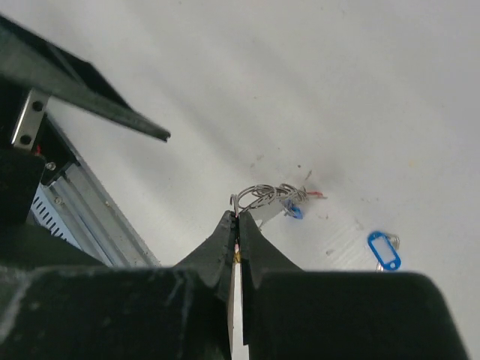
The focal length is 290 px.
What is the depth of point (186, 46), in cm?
42.5
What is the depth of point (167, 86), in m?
0.427
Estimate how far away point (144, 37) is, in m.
0.444
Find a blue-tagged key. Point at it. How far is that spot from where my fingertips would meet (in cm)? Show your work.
Where the fingertips would meet: at (238, 216), depth ≈ 14.9 cm
Blue-tagged key: at (380, 245), depth ≈ 33.9 cm
Forward = object depth − fingertip depth = 33.9 − 14.9 = 19.0 cm
Right of the fingertips ≈ 16.4 cm
Down from the fingertips ≈ 5.6 cm
Straight-line distance = √(forward² + right² + down²) = √(19.0² + 16.4² + 5.6²) = 25.7 cm
